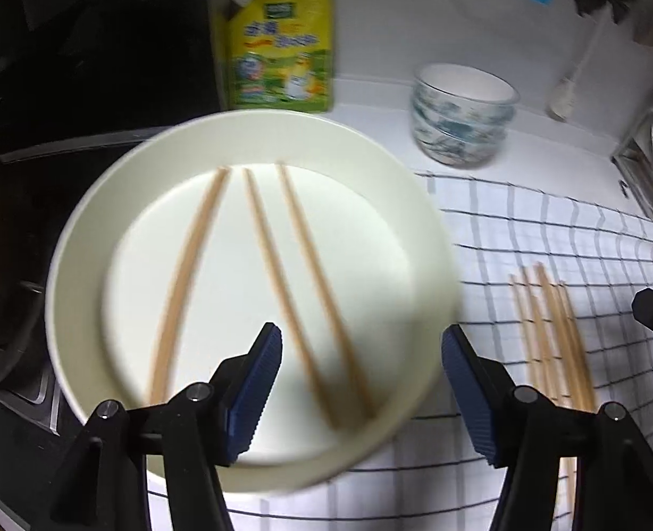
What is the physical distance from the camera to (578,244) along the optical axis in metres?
0.304

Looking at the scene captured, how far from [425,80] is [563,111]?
25.2 centimetres

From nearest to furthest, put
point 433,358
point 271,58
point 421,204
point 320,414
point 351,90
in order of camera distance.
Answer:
point 433,358, point 320,414, point 421,204, point 271,58, point 351,90

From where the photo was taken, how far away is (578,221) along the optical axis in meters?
0.301

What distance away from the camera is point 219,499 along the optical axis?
0.049 m

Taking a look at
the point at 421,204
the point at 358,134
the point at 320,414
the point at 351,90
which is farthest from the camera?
the point at 351,90

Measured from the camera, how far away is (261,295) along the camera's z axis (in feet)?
0.784

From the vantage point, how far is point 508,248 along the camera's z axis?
0.297 metres

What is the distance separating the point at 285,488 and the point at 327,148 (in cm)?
25.6

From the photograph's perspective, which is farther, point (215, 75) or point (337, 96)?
point (337, 96)

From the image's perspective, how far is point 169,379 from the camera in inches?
7.93

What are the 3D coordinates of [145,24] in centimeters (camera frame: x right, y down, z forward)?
(-20.3, -24.9, 23.6)

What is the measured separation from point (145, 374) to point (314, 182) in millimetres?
218

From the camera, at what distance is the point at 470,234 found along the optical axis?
30.0 cm

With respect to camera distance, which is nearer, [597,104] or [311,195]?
[311,195]

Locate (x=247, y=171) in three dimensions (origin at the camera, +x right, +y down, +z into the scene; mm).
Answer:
(-77, -89, 297)

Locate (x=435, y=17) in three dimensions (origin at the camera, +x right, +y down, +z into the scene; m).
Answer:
(0.124, -0.300, 0.294)

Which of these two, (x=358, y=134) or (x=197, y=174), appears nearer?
(x=358, y=134)

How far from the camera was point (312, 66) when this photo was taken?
0.344 metres

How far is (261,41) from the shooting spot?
1.036ft

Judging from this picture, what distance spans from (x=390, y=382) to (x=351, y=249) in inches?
4.29

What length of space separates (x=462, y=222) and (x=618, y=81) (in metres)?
0.398

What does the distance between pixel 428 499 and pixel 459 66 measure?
43.9 centimetres
